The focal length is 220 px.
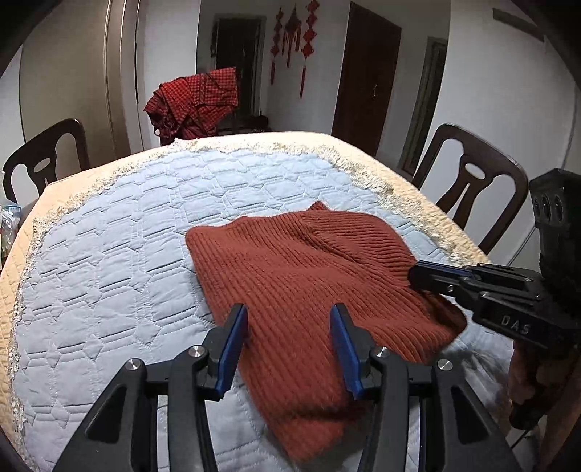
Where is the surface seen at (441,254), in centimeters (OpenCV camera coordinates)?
(22.5, 0.7, 27.1)

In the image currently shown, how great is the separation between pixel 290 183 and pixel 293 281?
240 mm

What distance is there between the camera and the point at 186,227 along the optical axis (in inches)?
10.23

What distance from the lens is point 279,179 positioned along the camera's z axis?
36.6cm

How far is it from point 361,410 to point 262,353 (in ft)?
0.222

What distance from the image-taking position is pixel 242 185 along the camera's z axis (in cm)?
34.0

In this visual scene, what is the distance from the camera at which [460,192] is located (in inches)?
22.63

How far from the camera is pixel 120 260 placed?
0.211 m

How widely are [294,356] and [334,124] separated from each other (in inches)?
106.32

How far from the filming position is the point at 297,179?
37.2 centimetres

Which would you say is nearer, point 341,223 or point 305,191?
point 341,223

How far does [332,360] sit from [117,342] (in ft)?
0.591

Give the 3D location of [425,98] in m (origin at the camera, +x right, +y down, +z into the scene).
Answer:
(1.726, -1.885, 1.924)

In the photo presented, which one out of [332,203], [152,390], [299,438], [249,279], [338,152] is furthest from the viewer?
[338,152]

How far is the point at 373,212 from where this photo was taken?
321 millimetres

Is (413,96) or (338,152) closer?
(338,152)

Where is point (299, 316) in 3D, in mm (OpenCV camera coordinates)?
(7, 41, 135)

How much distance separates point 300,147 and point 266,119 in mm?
3465

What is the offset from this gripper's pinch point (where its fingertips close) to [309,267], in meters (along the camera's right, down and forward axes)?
(0.018, -0.021, 0.049)

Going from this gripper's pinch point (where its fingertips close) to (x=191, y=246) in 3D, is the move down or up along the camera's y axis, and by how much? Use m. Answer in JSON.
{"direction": "up", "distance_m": 0.038}

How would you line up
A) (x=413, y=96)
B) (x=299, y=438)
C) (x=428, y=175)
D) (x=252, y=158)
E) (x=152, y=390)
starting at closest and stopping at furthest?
1. (x=152, y=390)
2. (x=299, y=438)
3. (x=252, y=158)
4. (x=428, y=175)
5. (x=413, y=96)

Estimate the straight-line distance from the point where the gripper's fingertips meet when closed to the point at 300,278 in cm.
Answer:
3.5

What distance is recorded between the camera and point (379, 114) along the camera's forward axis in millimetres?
2516

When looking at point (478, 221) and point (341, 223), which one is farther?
point (478, 221)

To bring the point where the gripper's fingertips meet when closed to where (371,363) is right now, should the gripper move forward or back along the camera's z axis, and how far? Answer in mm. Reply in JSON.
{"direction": "back", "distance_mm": 57}

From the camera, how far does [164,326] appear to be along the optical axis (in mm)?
167

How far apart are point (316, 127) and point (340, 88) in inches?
24.29
